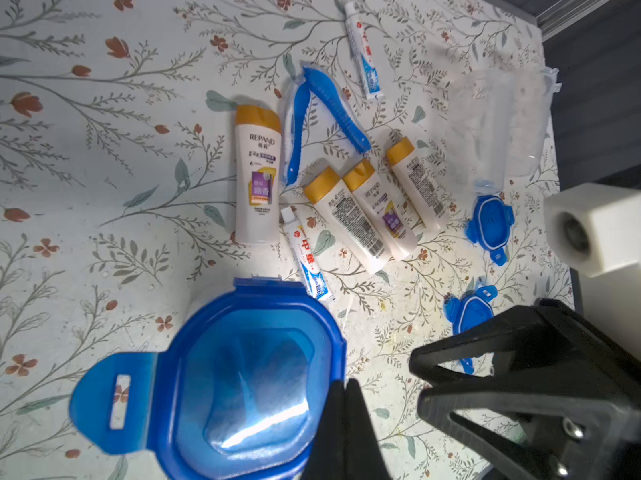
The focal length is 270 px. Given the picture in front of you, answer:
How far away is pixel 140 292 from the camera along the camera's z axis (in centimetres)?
22.7

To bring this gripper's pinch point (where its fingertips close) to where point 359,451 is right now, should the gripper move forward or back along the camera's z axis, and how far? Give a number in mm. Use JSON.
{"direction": "back", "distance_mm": 31}

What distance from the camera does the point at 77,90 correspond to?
0.717 feet

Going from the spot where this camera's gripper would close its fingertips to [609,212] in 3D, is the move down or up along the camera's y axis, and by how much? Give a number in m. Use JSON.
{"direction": "up", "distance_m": 0.060}

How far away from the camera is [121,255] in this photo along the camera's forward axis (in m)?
0.224

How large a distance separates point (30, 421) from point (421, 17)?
56.6cm

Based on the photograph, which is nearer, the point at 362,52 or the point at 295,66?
the point at 295,66

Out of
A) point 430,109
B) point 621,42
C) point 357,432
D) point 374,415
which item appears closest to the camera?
point 357,432

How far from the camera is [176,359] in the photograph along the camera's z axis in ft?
0.350

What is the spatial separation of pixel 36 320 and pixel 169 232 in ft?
0.320

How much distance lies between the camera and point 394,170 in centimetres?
33.0

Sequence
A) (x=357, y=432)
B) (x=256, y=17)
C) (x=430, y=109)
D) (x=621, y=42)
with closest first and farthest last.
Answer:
(x=357, y=432) → (x=256, y=17) → (x=430, y=109) → (x=621, y=42)

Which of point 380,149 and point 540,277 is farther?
point 540,277

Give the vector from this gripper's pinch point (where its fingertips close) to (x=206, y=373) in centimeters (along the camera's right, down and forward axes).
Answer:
(-5.2, -0.1, 1.5)

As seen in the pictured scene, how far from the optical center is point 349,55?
1.056 ft

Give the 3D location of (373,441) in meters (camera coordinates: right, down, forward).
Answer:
(0.014, 0.047, 0.067)

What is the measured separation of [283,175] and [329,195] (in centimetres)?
4.9

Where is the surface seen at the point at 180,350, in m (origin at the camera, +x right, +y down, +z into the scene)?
(-0.053, 0.039, 0.107)

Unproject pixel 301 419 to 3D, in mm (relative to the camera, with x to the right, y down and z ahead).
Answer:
(-8, 76, 122)

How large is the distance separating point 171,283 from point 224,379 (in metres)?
0.152

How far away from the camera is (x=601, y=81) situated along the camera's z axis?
1.601 feet

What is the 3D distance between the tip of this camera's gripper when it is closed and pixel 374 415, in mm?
263

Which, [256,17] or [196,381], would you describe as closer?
[196,381]

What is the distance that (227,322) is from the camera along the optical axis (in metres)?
0.112

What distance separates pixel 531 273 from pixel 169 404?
0.566 metres

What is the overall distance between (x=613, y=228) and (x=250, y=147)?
23.9 cm

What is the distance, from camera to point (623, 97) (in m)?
0.461
